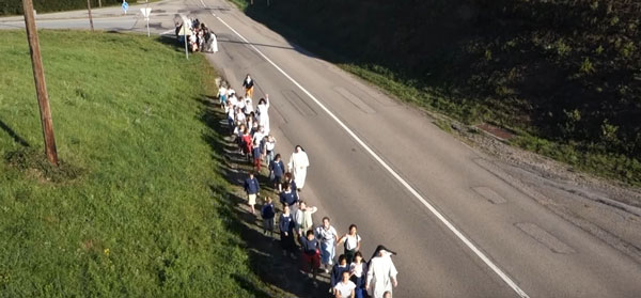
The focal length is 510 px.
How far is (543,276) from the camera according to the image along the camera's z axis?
37.2 feet

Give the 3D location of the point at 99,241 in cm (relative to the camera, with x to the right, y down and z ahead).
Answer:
(-474, 200, 1096)

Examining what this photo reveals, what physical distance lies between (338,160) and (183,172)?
5341 mm

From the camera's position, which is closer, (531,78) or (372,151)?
(372,151)

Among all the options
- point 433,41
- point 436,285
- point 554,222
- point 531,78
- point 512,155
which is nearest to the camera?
point 436,285

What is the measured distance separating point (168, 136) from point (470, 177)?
10.4 meters

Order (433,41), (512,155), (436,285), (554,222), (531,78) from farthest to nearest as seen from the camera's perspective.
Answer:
(433,41) → (531,78) → (512,155) → (554,222) → (436,285)

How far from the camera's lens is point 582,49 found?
22.1 m

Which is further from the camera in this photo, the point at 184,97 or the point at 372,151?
the point at 184,97

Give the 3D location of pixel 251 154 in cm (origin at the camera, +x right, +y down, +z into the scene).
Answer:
(-234, 18, 1734)

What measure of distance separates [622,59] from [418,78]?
9.76m

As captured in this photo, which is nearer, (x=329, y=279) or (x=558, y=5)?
(x=329, y=279)

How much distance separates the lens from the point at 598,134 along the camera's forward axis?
18.5 meters

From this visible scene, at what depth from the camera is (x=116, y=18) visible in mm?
51000

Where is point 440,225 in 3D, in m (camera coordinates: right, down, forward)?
(3.19, 2.04, 13.55)

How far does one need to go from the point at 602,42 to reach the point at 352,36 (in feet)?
58.4

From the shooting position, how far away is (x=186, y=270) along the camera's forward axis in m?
10.7

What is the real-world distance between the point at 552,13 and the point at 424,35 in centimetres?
791

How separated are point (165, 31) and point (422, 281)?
37.2 m

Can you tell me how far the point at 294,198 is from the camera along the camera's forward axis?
43.8ft

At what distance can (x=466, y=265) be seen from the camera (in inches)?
465

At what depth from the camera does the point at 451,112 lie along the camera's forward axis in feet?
74.9

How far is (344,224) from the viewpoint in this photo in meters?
13.7
